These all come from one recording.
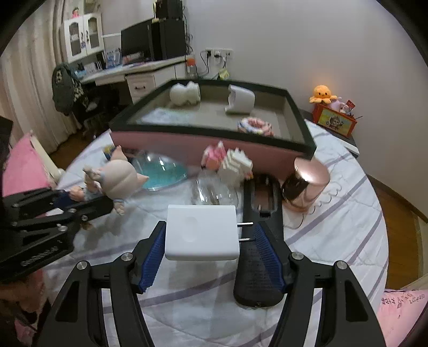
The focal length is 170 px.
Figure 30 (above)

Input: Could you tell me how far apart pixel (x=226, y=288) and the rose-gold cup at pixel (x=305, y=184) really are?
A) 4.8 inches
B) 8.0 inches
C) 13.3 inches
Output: A
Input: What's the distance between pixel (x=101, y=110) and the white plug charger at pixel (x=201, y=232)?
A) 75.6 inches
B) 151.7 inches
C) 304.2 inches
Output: A
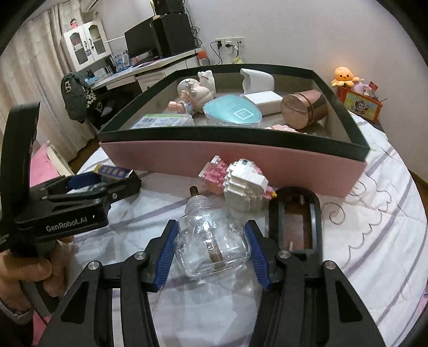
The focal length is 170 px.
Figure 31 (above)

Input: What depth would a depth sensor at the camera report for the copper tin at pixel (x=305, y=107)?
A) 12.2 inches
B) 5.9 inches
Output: B
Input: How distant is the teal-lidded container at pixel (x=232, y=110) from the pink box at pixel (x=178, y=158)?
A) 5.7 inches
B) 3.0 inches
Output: B
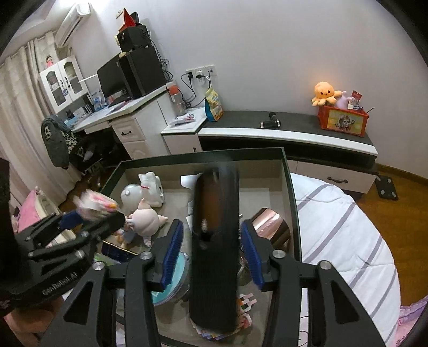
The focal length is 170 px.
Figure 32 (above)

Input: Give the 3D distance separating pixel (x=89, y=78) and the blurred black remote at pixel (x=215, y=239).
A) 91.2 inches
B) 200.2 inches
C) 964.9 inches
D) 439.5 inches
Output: A
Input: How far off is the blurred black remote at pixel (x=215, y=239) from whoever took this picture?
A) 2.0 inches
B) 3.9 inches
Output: B
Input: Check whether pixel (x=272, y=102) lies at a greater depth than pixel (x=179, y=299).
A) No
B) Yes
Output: B
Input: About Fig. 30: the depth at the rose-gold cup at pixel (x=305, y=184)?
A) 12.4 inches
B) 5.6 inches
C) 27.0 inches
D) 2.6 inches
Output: B
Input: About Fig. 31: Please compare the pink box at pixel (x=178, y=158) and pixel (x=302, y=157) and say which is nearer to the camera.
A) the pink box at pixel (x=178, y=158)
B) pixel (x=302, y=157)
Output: B
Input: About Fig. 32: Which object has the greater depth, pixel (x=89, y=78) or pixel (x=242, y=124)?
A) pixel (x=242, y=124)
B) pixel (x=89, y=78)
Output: B
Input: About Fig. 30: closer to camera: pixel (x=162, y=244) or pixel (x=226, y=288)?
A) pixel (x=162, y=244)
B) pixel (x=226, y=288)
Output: A
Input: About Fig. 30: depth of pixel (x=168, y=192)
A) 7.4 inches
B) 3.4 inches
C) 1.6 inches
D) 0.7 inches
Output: A
